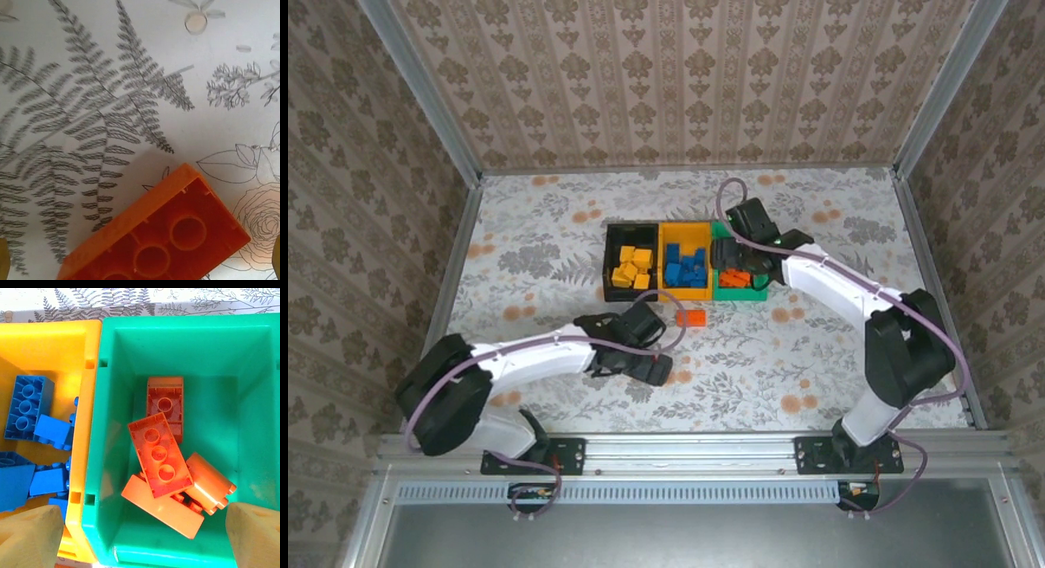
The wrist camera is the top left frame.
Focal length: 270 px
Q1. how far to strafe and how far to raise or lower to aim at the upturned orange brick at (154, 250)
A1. right by 0.2 inches; down by 0.0 inches

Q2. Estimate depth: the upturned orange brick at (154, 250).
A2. ~3.7 inches

